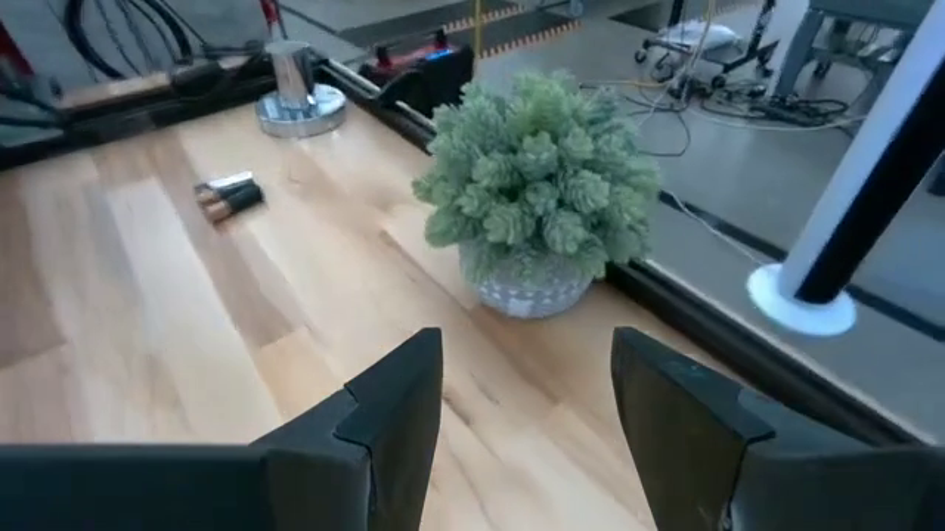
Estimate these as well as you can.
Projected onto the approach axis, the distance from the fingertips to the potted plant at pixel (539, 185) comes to 15.2 centimeters.
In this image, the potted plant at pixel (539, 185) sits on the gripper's right.
